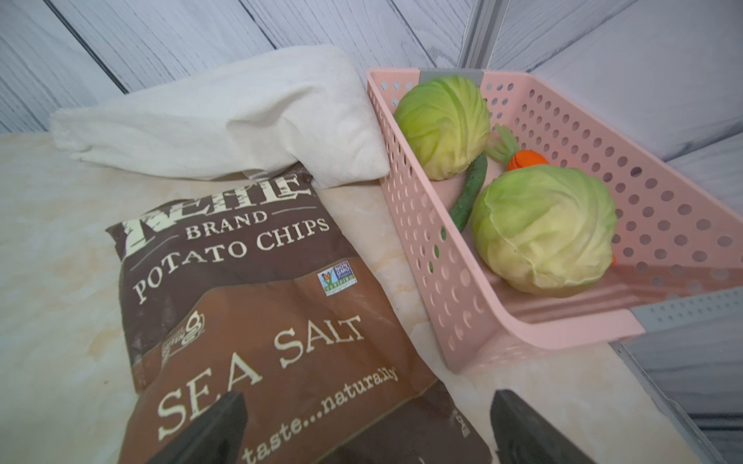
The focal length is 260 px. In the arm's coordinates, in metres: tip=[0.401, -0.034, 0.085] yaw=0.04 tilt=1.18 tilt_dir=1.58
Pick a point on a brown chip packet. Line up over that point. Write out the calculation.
Brown chip packet: at (256, 310)
Where the gripper would land: (364, 416)
Error right in the image ≈ -0.061 m
Error up in the image ≈ 0.046 m
Image right, in the arm's axes = (cos(yaw), sin(yaw)) = (cos(0.04), sin(0.04)) = (0.999, 0.040)
Image up, in the arm's axes = (-sin(yaw), cos(yaw)) = (-0.040, 0.999)
Move = error right × image right + error up × image up = -0.061 × (0.999, 0.040) + 0.046 × (-0.040, 0.999) = (-0.063, 0.044) m
Target = tip + move = (0.401, -0.034) + (-0.063, 0.044) = (0.338, 0.010) m
Length of the move = √((-0.063)² + 0.044²) = 0.077 m
Lined up before the move (within 0.02 m)? 0.077 ≥ 0.02, so no
